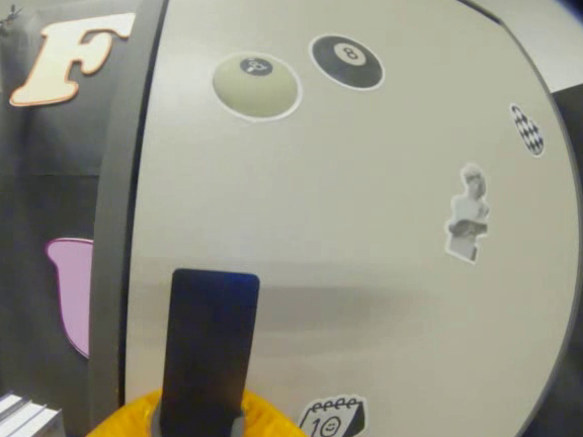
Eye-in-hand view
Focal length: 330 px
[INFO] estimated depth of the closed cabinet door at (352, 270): 0.138 meters
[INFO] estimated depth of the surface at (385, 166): 0.148 meters
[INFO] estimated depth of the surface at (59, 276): 0.467 meters
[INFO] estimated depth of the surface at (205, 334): 0.096 meters
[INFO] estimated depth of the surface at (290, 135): 0.134 meters
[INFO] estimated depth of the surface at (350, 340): 0.136 meters
